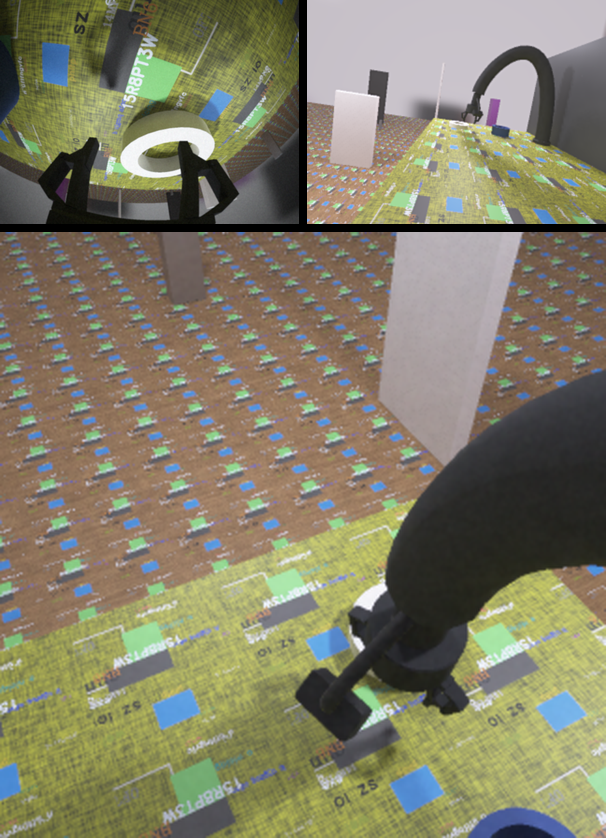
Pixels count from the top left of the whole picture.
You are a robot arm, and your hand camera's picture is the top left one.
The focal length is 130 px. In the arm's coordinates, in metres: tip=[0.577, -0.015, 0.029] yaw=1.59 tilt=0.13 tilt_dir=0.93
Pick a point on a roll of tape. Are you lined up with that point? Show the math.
Roll of tape: pixel (160, 133)
Where the gripper would land: (136, 110)
Error right in the picture ≈ 0.021 m
Error up in the picture ≈ -0.008 m
Picture right, in the arm's axes = (cos(yaw), sin(yaw)) = (cos(1.59), sin(1.59)) = (-0.019, 1.000)
Picture up, in the arm's axes = (-sin(yaw), cos(yaw)) = (-1.000, -0.019)
Move = error right × picture right + error up × picture up = 0.021 × (-0.019, 1.000) + (-0.008) × (-1.000, -0.019) = (0.008, 0.021) m
New position = tip + move = (0.577, -0.015) + (0.008, 0.021) = (0.585, 0.006) m
Length of the move = √(0.008² + 0.021²) = 0.022 m
Lined up (within 0.02 m)? 0.022 ≥ 0.02, so no
